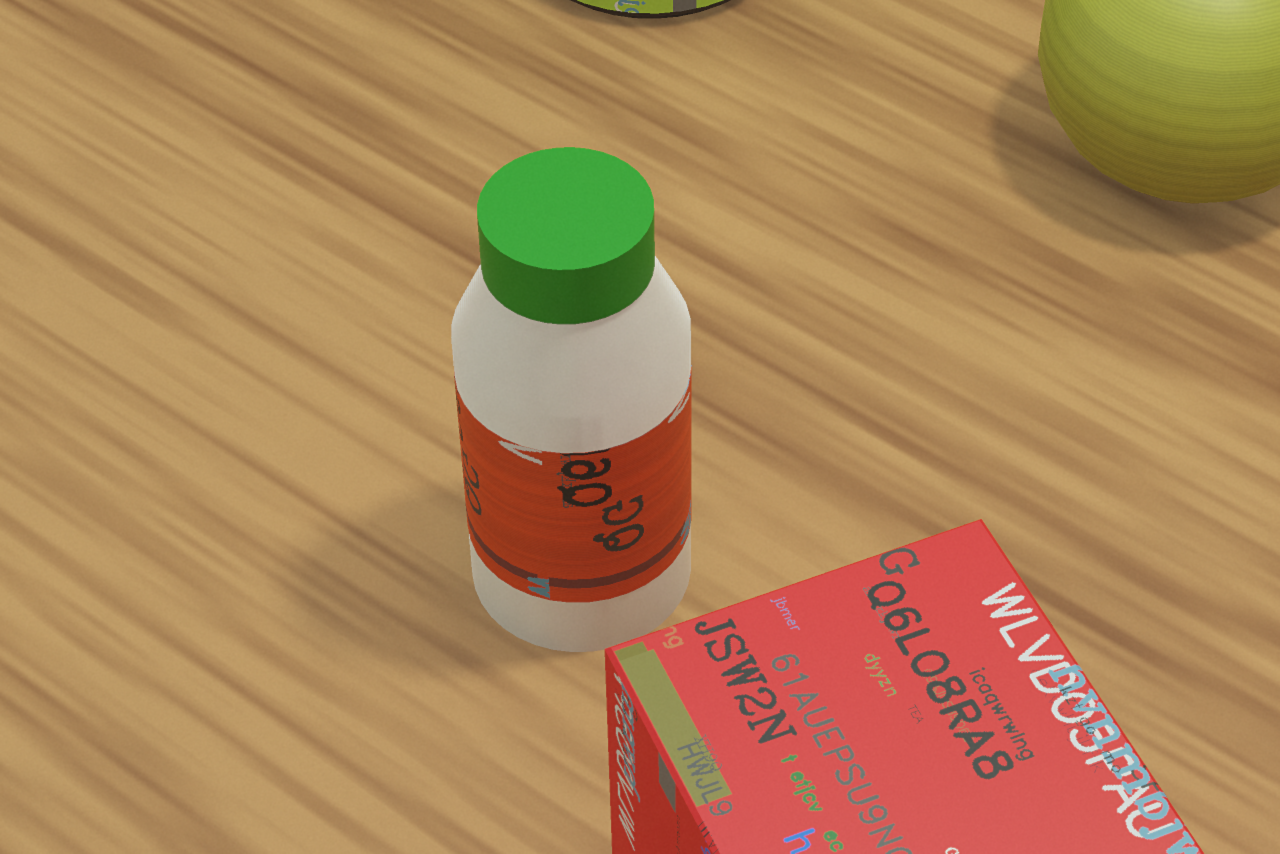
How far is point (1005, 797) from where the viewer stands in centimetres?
42.5

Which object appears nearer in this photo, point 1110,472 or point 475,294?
point 475,294

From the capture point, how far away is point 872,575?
1.489 ft

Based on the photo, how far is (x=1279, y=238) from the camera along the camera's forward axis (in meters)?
0.61

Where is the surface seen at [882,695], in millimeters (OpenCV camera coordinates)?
(37, 41, 438)

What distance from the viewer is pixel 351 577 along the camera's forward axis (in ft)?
1.82

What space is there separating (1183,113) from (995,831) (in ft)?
0.69

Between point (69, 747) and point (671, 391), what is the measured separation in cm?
13.1

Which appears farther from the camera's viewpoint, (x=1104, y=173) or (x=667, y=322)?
(x=1104, y=173)

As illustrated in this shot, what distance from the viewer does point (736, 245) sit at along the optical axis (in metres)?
0.61

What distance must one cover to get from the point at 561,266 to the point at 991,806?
117 mm

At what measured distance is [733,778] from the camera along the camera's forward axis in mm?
428

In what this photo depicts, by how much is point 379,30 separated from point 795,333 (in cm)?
13.5

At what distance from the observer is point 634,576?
0.53 m

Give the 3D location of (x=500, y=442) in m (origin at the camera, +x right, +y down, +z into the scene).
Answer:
(-0.024, 0.003, 0.504)

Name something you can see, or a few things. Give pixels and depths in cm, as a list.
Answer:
- bottle (574, 405): 49.2 cm

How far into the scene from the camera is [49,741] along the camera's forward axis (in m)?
0.53

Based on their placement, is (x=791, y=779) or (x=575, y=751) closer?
(x=791, y=779)
